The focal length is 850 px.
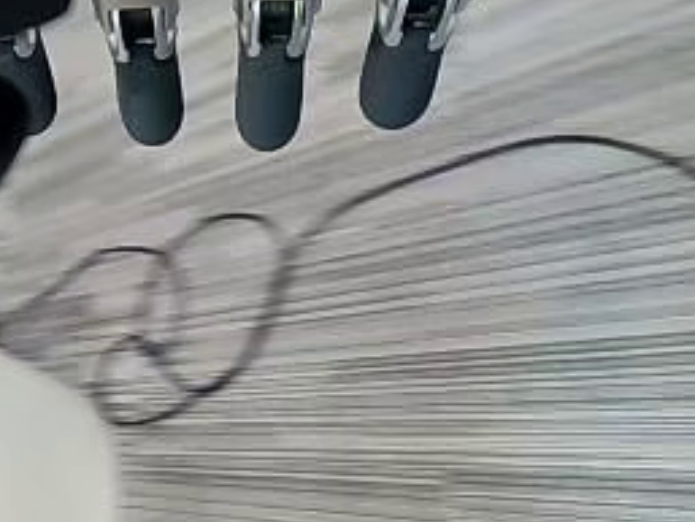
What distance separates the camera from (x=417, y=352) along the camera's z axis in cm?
77.4

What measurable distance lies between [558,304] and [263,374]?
323 mm

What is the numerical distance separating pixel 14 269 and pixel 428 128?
0.809 meters

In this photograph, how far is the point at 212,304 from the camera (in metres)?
0.978

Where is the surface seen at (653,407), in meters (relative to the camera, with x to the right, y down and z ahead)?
(0.208, 0.104, 0.636)

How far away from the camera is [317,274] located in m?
0.881

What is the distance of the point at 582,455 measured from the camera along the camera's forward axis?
65.5cm

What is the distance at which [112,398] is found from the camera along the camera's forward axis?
3.489 feet

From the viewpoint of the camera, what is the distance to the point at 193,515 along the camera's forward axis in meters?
0.905

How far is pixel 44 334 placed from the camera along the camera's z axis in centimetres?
122.4

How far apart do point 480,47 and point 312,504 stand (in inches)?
17.61

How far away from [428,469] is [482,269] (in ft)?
0.577

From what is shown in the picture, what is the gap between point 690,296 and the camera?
64.2cm

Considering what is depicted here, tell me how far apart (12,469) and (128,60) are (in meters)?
0.796

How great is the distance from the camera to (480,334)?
2.424 feet

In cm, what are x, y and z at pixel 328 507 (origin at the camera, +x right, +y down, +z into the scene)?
(-1.7, 23.1, 78.9)

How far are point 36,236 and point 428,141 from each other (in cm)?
74.9

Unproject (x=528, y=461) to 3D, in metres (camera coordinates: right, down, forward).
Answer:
(0.136, 0.156, 0.680)
